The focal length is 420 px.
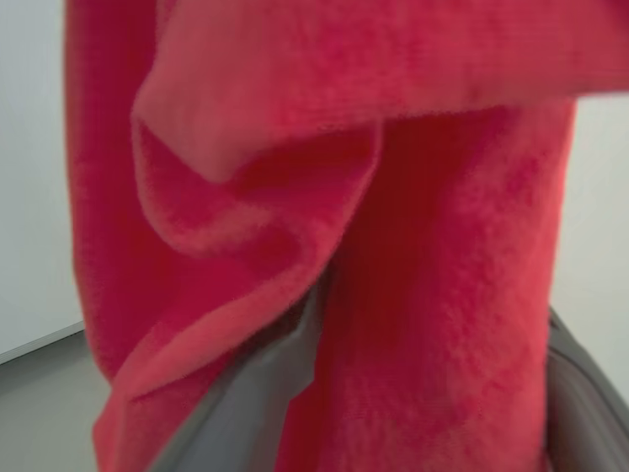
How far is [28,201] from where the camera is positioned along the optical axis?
567 millimetres

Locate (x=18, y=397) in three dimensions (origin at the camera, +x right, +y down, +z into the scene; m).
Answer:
(-0.406, 0.225, 0.634)

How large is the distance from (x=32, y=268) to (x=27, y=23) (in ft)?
0.930

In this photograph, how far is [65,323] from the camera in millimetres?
632

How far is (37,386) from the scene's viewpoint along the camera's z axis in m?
0.644

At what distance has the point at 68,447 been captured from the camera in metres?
0.602

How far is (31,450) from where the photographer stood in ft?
1.975

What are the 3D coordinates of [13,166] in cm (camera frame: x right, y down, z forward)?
(-34.3, -7.8, 55.2)

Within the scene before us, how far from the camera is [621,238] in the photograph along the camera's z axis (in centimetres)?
43.4

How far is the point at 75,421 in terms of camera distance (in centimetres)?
63.6

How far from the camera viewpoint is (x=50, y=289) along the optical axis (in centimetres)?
60.4

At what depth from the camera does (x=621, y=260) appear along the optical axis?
17.23 inches

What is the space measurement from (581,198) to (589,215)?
0.023 metres

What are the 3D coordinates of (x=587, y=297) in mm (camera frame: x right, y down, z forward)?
(348, 77, 476)

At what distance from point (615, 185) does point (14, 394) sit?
83.0cm
